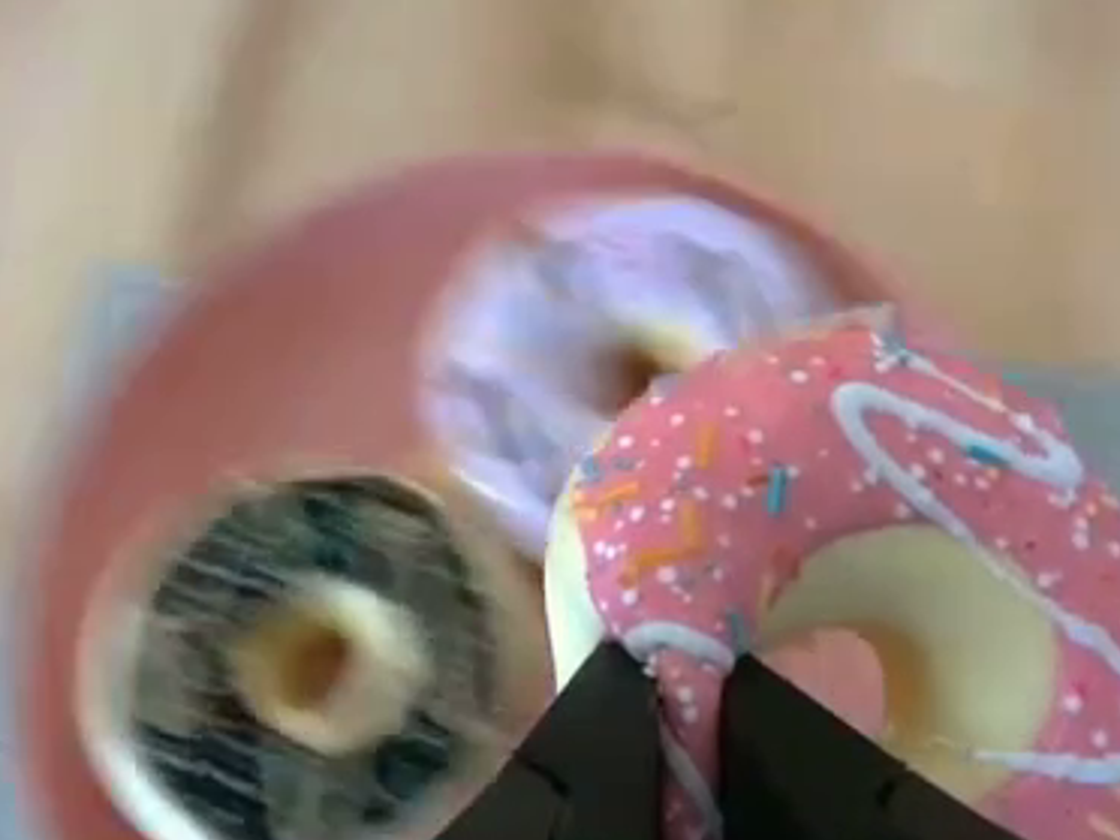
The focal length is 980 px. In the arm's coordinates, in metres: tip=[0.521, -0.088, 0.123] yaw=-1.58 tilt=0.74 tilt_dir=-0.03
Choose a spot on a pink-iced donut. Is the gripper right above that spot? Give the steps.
Pink-iced donut: at (895, 567)
Going straight down, the gripper lands at: (691, 684)
Gap right in the picture ≈ 0.022 m
Gap up in the picture ≈ 0.011 m
Picture right, in the arm's axes = (cos(yaw), sin(yaw)) = (cos(-1.58), sin(-1.58)) = (-0.009, -1.000)
Picture up, in the arm's axes = (-sin(yaw), cos(yaw)) = (1.000, -0.009)
Move = gap right × picture right + gap up × picture up = 0.022 × (-0.009, -1.000) + 0.011 × (1.000, -0.009) = (0.011, -0.022) m
New position = tip + move = (0.521, -0.088) + (0.011, -0.022) = (0.532, -0.110) m
Length of the move = √(0.011² + (-0.022)²) = 0.025 m
Lined up (within 0.02 m)? 0.025 ≥ 0.02, so no
